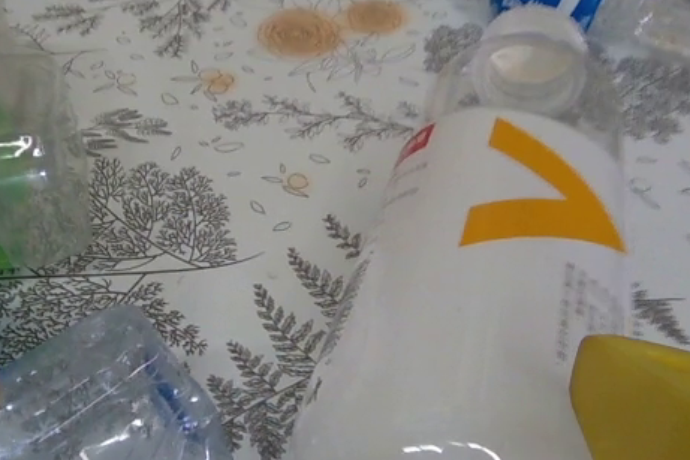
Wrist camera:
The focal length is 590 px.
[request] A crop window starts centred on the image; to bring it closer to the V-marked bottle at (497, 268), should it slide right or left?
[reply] right
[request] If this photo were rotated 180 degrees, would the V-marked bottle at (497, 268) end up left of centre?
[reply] yes
